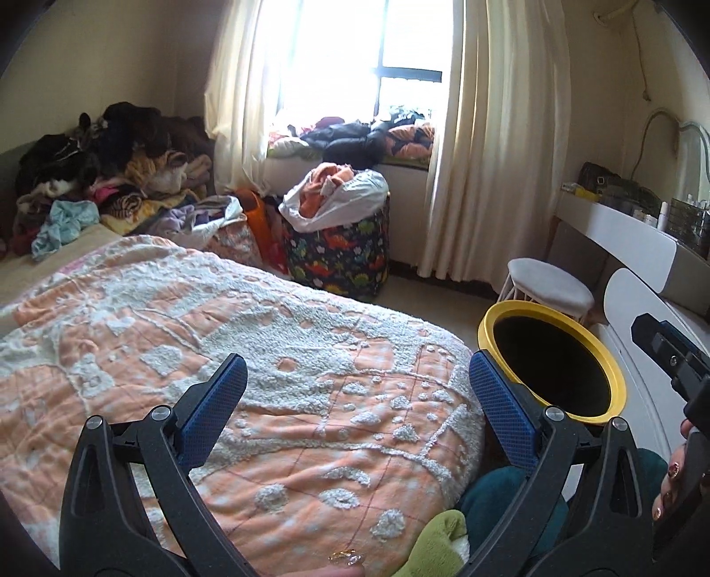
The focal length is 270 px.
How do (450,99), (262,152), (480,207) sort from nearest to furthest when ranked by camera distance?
(450,99) → (480,207) → (262,152)

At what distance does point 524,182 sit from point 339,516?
1.364 meters

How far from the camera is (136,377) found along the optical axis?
218mm

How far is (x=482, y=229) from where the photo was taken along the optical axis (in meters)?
1.249

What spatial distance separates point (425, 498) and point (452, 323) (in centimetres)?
116.3

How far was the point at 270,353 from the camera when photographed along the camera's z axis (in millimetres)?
303

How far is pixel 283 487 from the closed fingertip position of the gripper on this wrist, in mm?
136

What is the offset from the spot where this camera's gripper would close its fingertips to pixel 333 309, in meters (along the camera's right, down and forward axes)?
(-0.030, 0.004, 0.264)

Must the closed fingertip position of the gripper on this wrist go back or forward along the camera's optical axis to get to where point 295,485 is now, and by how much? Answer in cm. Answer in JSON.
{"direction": "forward", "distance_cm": 3.4}

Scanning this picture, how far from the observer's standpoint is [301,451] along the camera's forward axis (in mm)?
197

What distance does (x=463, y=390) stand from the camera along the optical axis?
0.953ft

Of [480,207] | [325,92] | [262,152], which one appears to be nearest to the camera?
[480,207]

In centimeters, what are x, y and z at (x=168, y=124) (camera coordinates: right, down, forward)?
(-117.1, -100.0, 120.8)

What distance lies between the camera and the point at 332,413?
0.784ft

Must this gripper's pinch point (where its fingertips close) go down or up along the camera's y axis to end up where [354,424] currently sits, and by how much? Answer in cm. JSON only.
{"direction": "down", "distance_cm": 9.6}

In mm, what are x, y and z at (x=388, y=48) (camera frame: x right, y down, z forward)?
(272, -1904, 1599)

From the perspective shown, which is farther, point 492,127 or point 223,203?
point 223,203

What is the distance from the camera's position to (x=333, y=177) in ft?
3.608

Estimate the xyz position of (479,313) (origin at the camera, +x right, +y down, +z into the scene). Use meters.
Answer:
(0.657, 0.161, 1.335)

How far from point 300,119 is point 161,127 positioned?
3.507ft

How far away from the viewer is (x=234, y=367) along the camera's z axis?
9.5 cm

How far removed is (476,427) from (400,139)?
1425 mm

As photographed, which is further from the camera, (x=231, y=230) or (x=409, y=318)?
(x=231, y=230)

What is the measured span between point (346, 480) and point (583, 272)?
1.598m

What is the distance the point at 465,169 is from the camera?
1.120m

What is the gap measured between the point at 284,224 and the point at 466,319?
1011 mm

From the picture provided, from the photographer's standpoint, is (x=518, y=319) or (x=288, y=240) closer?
(x=518, y=319)
